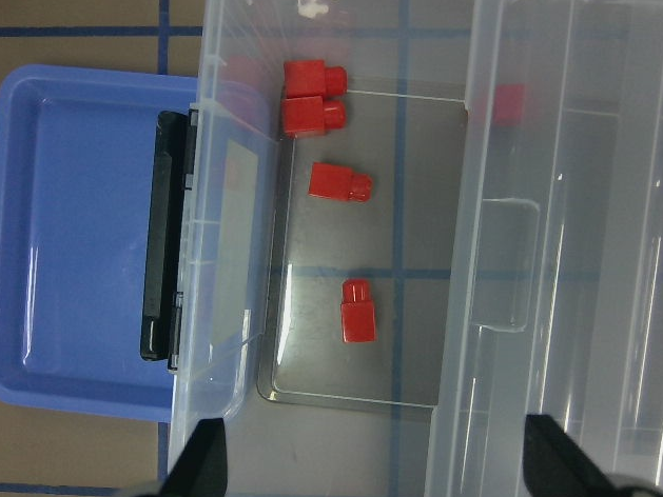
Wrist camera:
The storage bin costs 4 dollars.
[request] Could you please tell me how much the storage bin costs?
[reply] The storage bin costs 4 dollars.
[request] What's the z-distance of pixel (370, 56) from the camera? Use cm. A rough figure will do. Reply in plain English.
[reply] I'd estimate 47 centimeters.
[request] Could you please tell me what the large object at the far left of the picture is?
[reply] It is a blue tray.
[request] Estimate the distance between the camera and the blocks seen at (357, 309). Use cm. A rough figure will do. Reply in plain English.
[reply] 45 centimeters or so.
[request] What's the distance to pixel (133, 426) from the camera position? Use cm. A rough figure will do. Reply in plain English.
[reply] It's about 50 centimeters away.
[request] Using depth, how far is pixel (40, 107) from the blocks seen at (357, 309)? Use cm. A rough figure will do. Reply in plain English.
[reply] They're about 37 centimeters apart.
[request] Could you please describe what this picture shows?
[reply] A clear plastic bin holding a few small red pieces sits beside a blue tray on a brown surface with blue lines, with dark gripper tips at the bottom edge.
